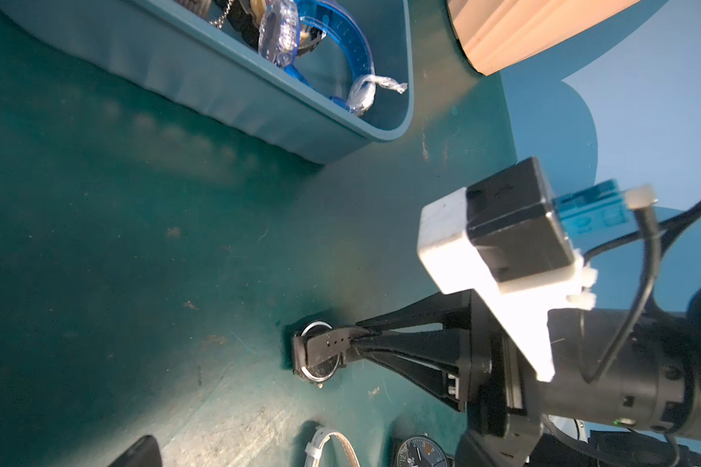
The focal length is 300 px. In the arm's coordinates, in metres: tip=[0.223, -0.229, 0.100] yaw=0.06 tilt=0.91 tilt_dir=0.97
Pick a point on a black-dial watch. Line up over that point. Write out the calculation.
Black-dial watch: pixel (420, 464)
Spot straight below the gripper: (211, 390)
Offset right in the picture ≈ 0.161 m
Offset up in the picture ≈ -0.066 m
Picture right, in the arm's axes = (cos(yaw), sin(yaw)) = (cos(0.06), sin(0.06)) = (0.998, 0.060)
Picture up, in the arm's axes = (-sin(yaw), cos(yaw)) = (-0.060, 0.998)
Move = offset right · picture right + offset up · picture up = 0.161 · (0.998, 0.060) + (-0.066) · (-0.060, 0.998) = (0.165, -0.056) m
Target = tip + move = (0.223, -0.229) + (0.165, -0.056) = (0.388, -0.285) m
Length of the move = √(0.165² + (-0.056)²) = 0.174 m
Lined up before the move (within 0.02 m)? 0.174 ≥ 0.02, so no
